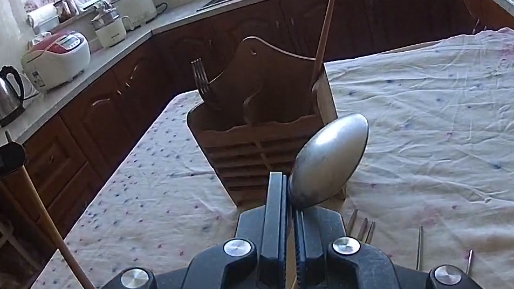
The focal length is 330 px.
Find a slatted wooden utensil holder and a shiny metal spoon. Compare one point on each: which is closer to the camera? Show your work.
Slatted wooden utensil holder: pixel (270, 114), depth ≈ 36.2 cm
Shiny metal spoon: pixel (330, 158), depth ≈ 10.3 cm
Comparison: 10.3 < 36.2
Closer to the camera: shiny metal spoon
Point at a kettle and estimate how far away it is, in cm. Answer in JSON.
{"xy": [6, 104], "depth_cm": 106.2}
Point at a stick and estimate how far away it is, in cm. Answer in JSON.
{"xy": [24, 174], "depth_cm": 17.4}
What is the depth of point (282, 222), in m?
0.094
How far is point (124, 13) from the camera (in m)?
1.814
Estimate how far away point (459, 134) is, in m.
0.379
